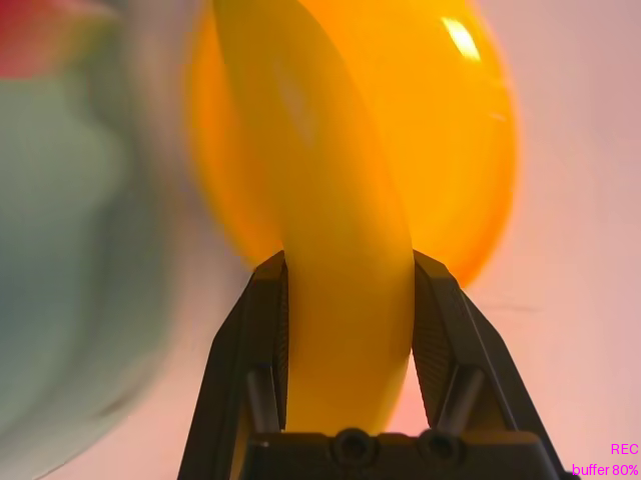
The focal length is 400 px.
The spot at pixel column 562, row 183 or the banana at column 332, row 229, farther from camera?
The spot at pixel column 562, row 183.
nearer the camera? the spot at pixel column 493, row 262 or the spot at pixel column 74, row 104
The spot at pixel column 74, row 104.
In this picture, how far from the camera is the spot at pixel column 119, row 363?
15.5 centimetres.
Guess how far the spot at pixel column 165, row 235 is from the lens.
16.4 centimetres.
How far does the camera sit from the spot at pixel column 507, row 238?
25.8 centimetres.
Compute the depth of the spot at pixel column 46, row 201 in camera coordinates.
14.4 centimetres.
